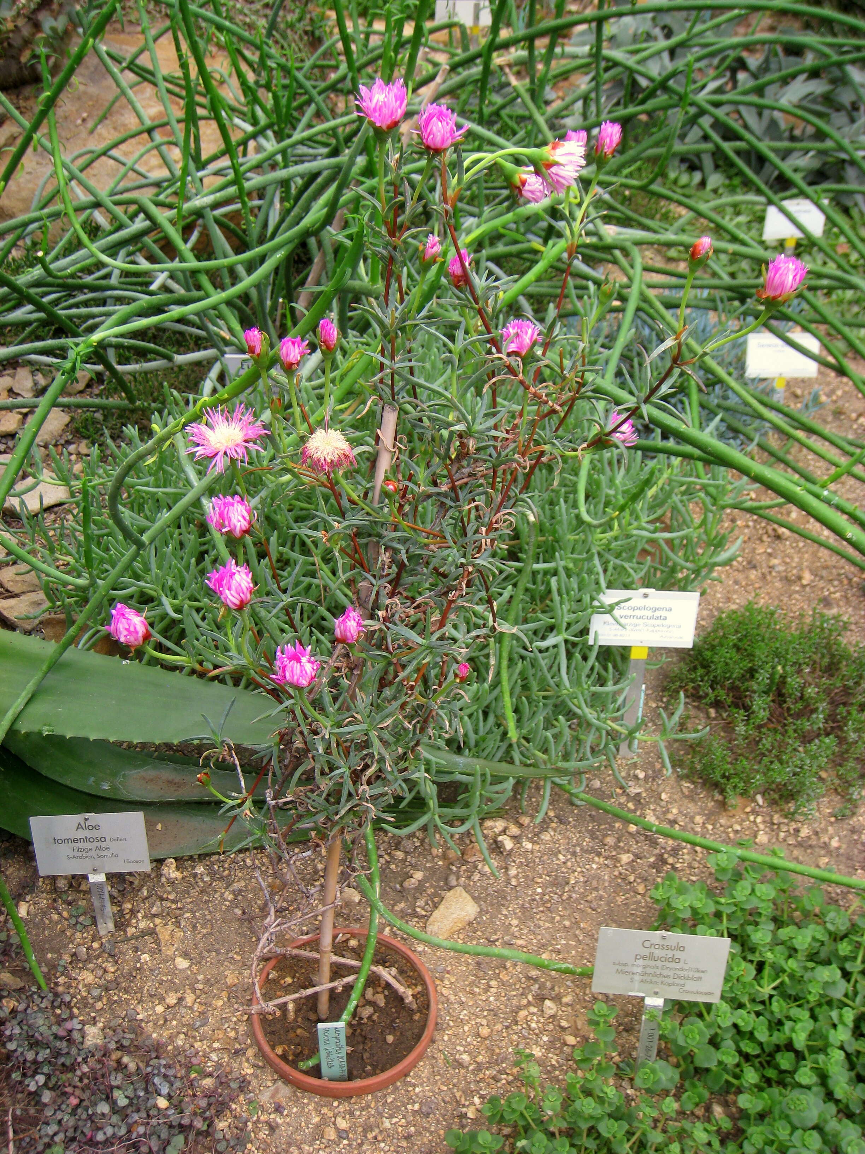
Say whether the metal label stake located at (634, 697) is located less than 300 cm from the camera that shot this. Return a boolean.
True

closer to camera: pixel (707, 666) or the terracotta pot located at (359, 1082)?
terracotta pot located at (359, 1082)

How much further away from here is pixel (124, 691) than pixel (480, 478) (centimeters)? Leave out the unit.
16.2

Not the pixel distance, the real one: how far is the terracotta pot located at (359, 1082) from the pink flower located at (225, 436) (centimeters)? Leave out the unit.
56.0

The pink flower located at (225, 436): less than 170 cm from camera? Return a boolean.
True

